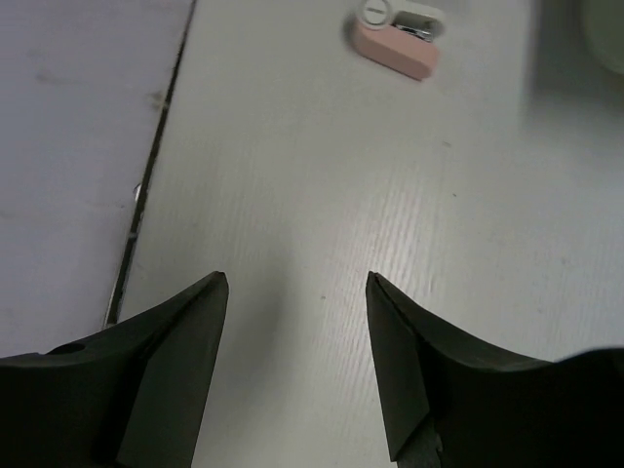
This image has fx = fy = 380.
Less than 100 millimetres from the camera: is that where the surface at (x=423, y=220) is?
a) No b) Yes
a
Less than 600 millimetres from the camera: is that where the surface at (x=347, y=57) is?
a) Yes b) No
a
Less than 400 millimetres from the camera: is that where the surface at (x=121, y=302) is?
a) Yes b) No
a
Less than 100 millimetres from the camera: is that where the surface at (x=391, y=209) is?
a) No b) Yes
a
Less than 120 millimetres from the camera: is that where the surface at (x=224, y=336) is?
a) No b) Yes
a
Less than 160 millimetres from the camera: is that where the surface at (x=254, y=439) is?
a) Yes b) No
b
